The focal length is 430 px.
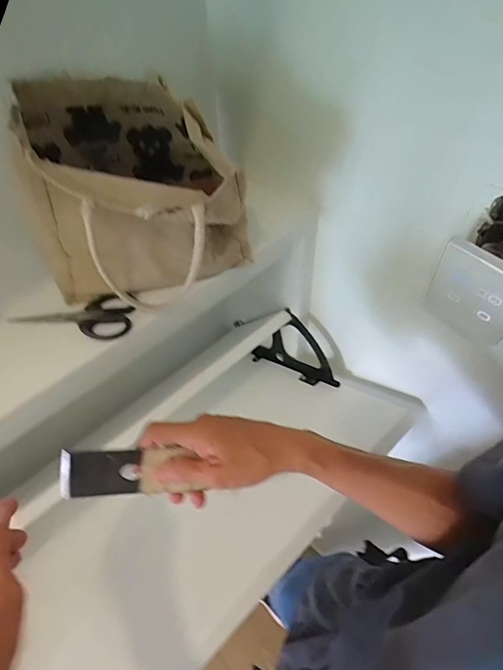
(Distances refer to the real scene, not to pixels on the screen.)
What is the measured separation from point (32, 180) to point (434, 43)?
1.044 ft

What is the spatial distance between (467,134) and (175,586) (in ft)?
1.781

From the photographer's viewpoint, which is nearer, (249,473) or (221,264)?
(249,473)

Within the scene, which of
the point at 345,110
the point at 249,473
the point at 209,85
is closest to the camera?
the point at 249,473

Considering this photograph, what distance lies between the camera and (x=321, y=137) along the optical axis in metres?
0.475

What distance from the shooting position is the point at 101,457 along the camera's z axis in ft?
1.188

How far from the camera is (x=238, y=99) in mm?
525

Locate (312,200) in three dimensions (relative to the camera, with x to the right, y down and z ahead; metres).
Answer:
(0.075, -0.166, 0.533)

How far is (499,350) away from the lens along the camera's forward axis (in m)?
0.461

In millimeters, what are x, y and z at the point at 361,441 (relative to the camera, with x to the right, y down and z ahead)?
(161, 156, 624)

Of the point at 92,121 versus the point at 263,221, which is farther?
the point at 263,221

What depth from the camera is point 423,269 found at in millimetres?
458

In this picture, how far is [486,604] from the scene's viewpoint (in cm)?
21.7

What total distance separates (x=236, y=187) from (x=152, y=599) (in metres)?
0.449

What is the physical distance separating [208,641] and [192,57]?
0.679m

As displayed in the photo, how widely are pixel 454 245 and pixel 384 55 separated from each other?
6.27 inches

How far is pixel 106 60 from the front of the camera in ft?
2.078

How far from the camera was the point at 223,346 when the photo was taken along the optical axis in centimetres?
75.3

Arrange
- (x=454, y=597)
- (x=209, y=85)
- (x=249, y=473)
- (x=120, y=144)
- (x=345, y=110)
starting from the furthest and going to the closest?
1. (x=209, y=85)
2. (x=120, y=144)
3. (x=345, y=110)
4. (x=249, y=473)
5. (x=454, y=597)

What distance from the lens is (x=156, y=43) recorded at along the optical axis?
1.868 feet

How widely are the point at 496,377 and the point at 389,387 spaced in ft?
0.535

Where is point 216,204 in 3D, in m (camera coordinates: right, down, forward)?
(-0.031, -0.113, 0.369)

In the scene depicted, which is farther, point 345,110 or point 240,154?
point 240,154
